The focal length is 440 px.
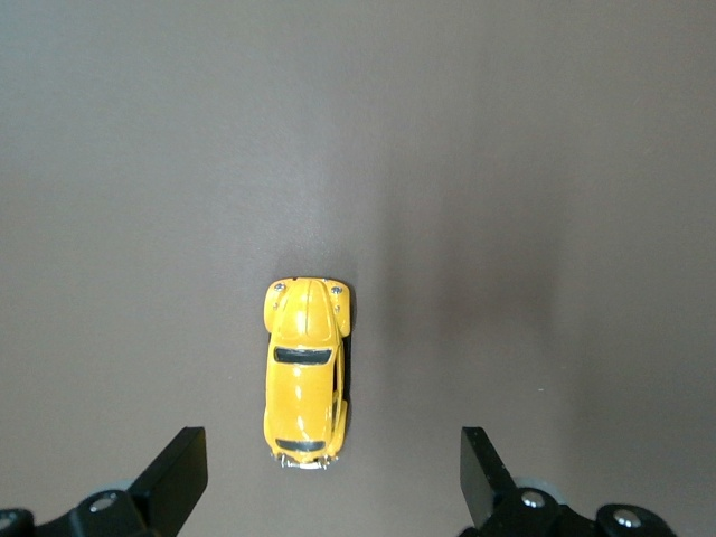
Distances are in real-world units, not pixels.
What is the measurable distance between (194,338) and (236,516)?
0.365ft

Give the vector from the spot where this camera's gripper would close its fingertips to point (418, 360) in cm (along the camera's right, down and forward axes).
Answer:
(4.3, -1.2, 8.5)

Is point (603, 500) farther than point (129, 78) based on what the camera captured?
Yes

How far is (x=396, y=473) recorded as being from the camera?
0.839ft

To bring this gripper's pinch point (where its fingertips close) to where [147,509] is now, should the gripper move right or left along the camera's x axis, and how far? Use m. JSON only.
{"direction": "left", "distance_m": 0.045}

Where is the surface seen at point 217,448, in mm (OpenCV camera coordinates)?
(-85, 103, 255)

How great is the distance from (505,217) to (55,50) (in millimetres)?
262

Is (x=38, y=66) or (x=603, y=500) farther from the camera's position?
(x=603, y=500)

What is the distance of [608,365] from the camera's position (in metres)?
0.25

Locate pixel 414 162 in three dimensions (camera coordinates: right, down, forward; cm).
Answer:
(2.9, -6.1, 23.8)

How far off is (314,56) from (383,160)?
2.63 inches

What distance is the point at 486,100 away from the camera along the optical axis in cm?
23.5

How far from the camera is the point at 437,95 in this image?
0.771ft

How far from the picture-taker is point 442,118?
9.29 inches

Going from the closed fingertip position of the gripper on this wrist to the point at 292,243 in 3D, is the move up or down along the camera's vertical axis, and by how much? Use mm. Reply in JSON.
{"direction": "up", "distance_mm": 79}

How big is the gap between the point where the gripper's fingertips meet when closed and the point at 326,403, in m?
0.06

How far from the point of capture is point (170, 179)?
240 mm

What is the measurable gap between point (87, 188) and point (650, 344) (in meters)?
0.33

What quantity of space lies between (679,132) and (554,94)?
7.3cm

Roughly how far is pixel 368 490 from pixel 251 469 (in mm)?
71

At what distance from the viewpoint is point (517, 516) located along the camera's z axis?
9.8 cm

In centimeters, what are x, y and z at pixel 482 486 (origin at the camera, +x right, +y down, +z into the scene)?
(3.4, 6.0, 12.1)

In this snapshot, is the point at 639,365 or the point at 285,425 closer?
the point at 285,425

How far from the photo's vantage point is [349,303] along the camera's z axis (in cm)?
22.8

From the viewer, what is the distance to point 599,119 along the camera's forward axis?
0.774 feet
